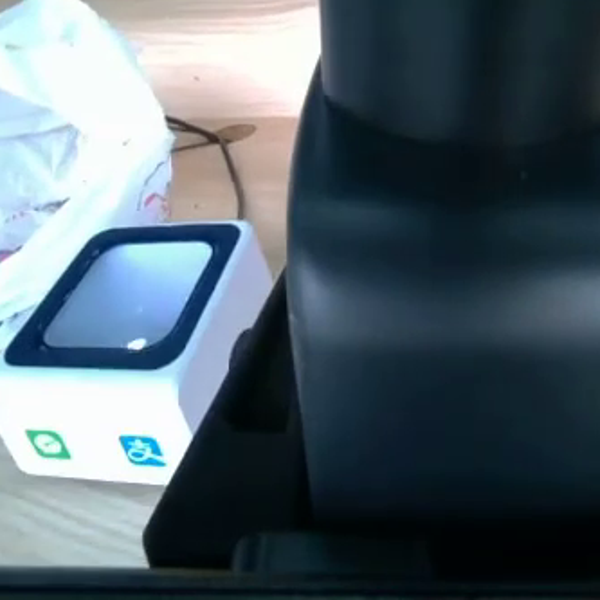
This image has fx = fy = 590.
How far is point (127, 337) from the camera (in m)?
0.264
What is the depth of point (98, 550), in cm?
25.5
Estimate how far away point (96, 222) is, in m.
0.379
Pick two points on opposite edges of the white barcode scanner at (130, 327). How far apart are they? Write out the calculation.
Real span ≈ 13.5 cm
Edge pixels: (50, 475), (188, 224)
Span in pixels = √((188 - 50)² + (475 - 224)²) = 286 px
